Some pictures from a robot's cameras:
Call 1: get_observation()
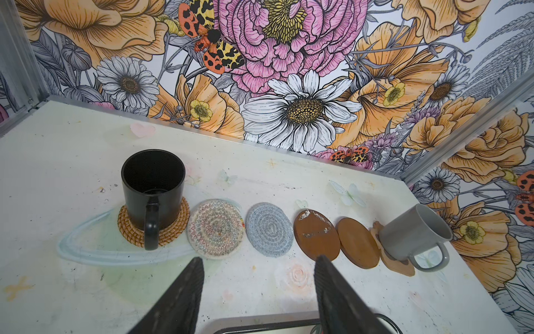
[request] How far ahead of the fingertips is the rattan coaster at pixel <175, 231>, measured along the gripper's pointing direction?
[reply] Something like 0.174 m.
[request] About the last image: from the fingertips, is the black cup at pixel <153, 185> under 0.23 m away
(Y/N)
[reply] N
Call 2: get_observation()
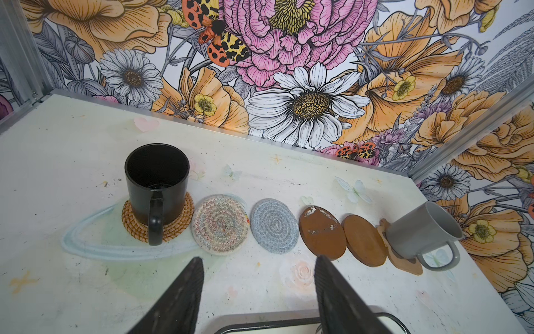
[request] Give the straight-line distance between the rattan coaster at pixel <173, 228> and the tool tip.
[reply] Distance is 0.262 m.
